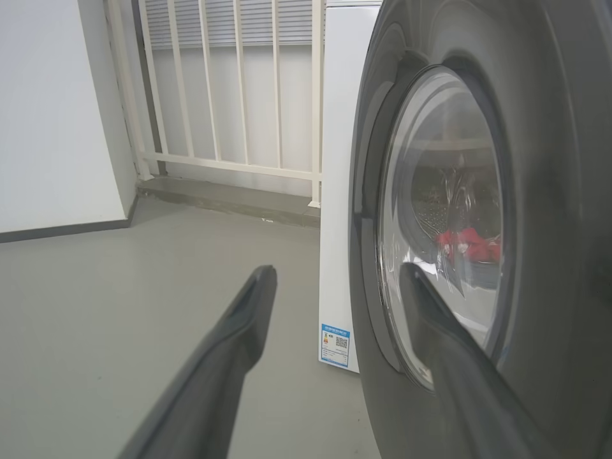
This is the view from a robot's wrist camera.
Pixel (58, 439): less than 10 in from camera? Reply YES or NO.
NO

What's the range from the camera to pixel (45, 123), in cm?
Estimated at 137.6 cm.

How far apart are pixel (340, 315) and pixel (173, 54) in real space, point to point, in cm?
The distance is about 164.0 cm.

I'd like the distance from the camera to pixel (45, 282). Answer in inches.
Looks like 44.9 in.

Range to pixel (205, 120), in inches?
67.6 in from the camera.

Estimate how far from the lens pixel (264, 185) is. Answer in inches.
I'd estimate 71.9 in.

